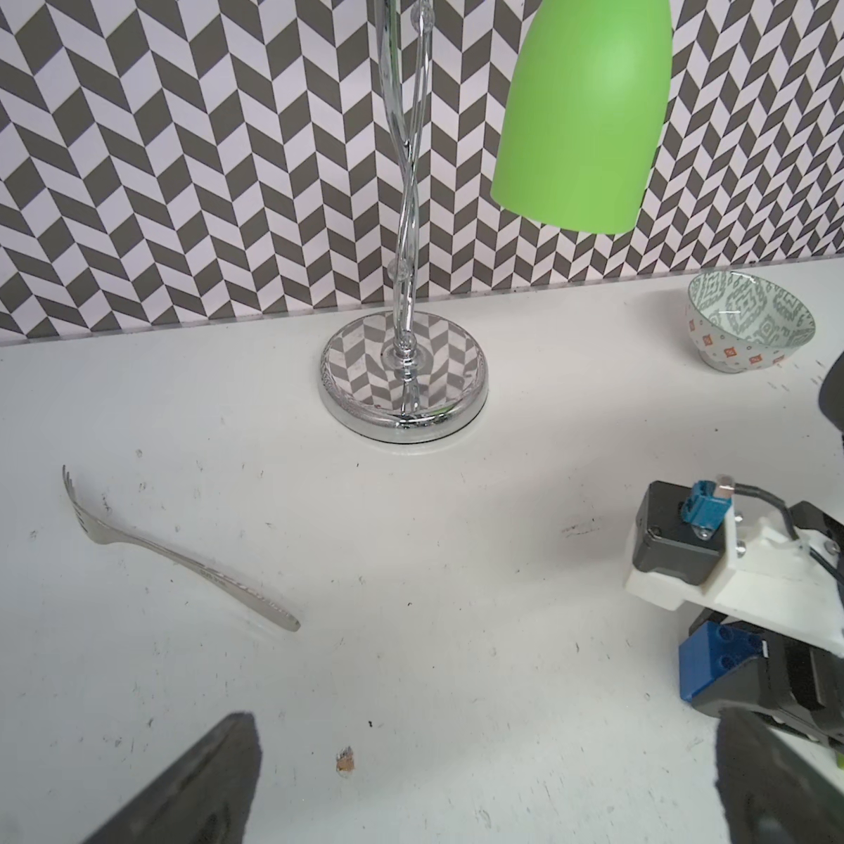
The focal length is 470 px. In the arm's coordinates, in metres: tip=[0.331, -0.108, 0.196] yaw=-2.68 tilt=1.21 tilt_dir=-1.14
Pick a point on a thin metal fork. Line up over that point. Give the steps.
Thin metal fork: pixel (178, 558)
Going straight down, the gripper lands at: (427, 826)
Error right in the picture ≈ -0.160 m
Error up in the picture ≈ 0.123 m
Picture right, in the arm's axes = (cos(yaw), sin(yaw)) = (cos(-2.68), sin(-2.68)) = (-0.895, -0.445)
Picture up, in the arm's axes = (-sin(yaw), cos(yaw)) = (0.445, -0.895)
Move = error right × picture right + error up × picture up = -0.160 × (-0.895, -0.445) + 0.123 × (0.445, -0.895) = (0.198, -0.039) m
Target = tip + move = (0.331, -0.108) + (0.198, -0.039) = (0.529, -0.147) m
Distance to move = √(0.198² + (-0.039)²) = 0.202 m
Lined up before moving (within 0.02 m)? 0.202 ≥ 0.02, so no
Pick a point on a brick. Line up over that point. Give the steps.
Brick: pixel (710, 653)
Going straight down, the gripper lands at: (427, 826)
Error right in the picture ≈ 0.151 m
Error up in the picture ≈ 0.071 m
Picture right, in the arm's axes = (cos(yaw), sin(yaw)) = (cos(-2.68), sin(-2.68)) = (-0.895, -0.445)
Picture up, in the arm's axes = (-sin(yaw), cos(yaw)) = (0.445, -0.895)
Move = error right × picture right + error up × picture up = 0.151 × (-0.895, -0.445) + 0.071 × (0.445, -0.895) = (-0.104, -0.131) m
Target = tip + move = (0.331, -0.108) + (-0.104, -0.131) = (0.227, -0.239) m
Distance to move = √((-0.104)² + (-0.131)²) = 0.167 m
Lined up before moving (within 0.02 m)? 0.167 ≥ 0.02, so no
